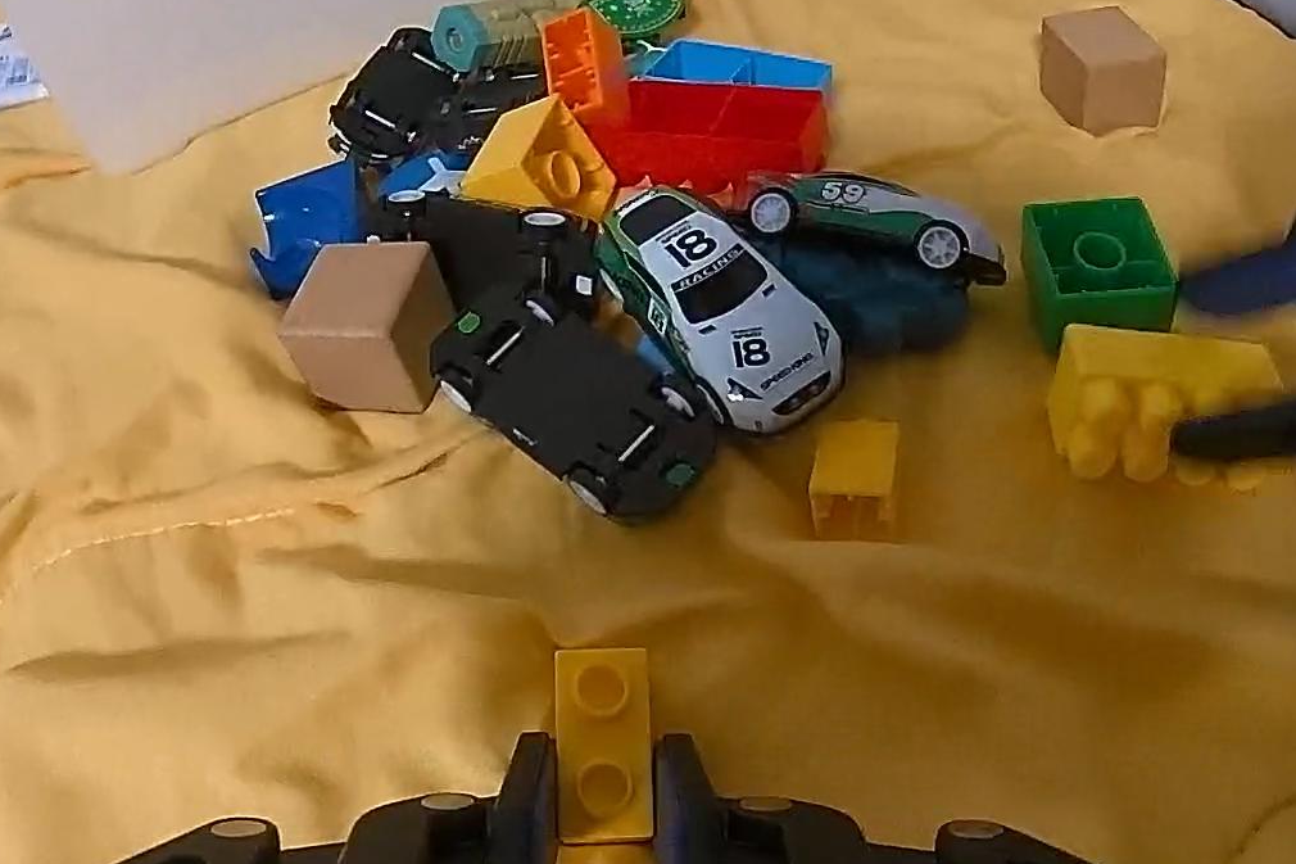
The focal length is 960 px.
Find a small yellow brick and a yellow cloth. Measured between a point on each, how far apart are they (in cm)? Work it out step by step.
Small yellow brick: pixel (605, 743), depth ≈ 14.6 cm
Yellow cloth: pixel (91, 532), depth ≈ 20.5 cm
Offset across the image ≈ 12.7 cm
Depth offset = 20.5 - 14.6 = 5.9 cm
Straight-line distance = sqrt(offset across the image^2 + depth offset^2) = sqrt(12.7^2 + 5.9^2) = 14.0 cm
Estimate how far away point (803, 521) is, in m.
0.182
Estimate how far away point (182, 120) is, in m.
0.295
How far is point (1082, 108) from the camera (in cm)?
23.5
